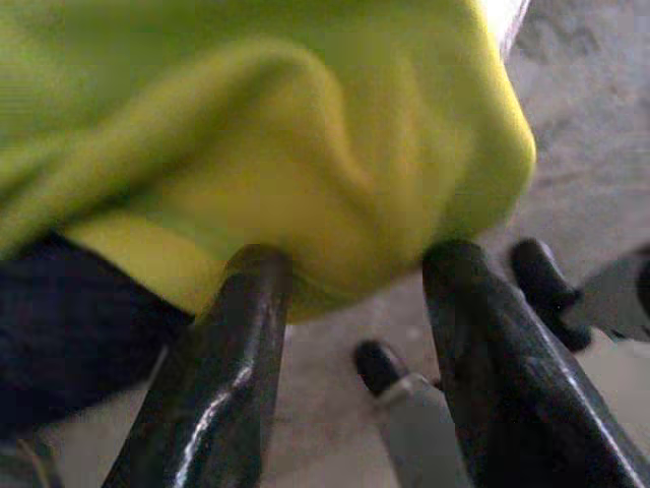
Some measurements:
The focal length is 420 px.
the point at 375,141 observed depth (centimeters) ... 8.0
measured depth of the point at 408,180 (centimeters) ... 8.1
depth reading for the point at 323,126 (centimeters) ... 8.0
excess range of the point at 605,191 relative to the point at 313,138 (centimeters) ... 59.5
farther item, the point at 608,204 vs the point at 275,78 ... point at 608,204
